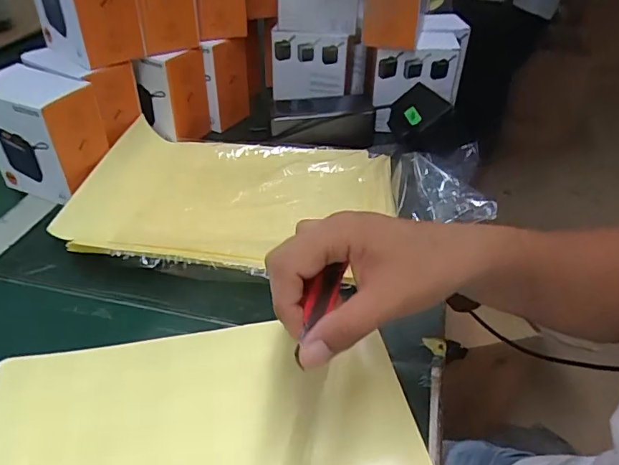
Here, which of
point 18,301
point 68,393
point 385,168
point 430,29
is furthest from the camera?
point 430,29

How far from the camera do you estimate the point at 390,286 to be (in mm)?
265

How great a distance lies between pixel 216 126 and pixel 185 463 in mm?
434

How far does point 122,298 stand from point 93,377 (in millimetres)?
73

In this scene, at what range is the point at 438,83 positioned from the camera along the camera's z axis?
1.938 feet

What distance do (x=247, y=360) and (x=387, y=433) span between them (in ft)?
0.373

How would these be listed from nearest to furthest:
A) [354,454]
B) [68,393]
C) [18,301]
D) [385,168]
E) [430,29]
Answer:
[354,454] → [68,393] → [18,301] → [385,168] → [430,29]

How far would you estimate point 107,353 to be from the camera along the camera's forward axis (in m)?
0.371

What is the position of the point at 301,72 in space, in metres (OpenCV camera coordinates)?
(-0.011, -0.215, 0.654)

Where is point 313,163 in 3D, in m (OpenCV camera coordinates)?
(0.005, -0.079, 0.556)

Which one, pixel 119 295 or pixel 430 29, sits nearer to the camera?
pixel 119 295

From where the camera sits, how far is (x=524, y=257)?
0.314 m

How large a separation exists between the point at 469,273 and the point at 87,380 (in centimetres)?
27.8

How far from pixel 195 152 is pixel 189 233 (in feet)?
0.450

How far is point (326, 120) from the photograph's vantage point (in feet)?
1.884

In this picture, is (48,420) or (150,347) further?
(150,347)

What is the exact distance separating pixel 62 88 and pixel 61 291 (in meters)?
0.187

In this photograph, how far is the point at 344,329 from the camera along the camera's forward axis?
26.4 cm

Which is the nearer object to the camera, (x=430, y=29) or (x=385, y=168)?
(x=385, y=168)

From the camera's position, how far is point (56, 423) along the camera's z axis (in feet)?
1.086

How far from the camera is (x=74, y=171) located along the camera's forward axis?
1.605 feet

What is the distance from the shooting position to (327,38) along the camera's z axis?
61.8 cm

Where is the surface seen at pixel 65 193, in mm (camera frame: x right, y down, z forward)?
(-245, -39, 492)
